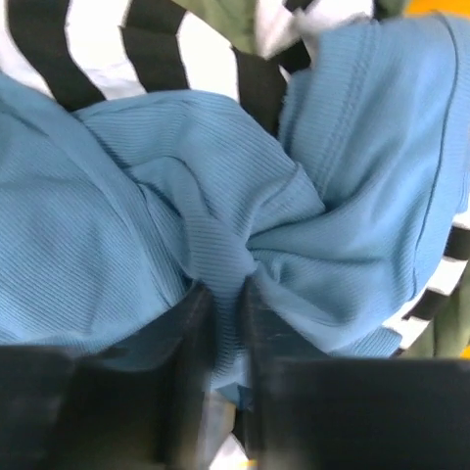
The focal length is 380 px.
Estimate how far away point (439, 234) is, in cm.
15.3
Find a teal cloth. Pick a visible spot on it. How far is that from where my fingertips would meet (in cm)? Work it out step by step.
Where the fingertips would meet: pixel (228, 283), depth: about 14.9 cm
Teal cloth: pixel (78, 222), depth: about 13.2 cm
Ahead = object depth - fingertip depth = 13.2 - 14.9 = -1.7 cm
Right of the fingertips: about -5.1 cm
Down from the fingertips: about -2.3 cm
Distance = sqrt(ahead^2 + right^2 + down^2) = sqrt((-1.7)^2 + (-5.1)^2 + (-2.3)^2) = 5.8 cm
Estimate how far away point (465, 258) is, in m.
0.212
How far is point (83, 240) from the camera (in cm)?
13.2
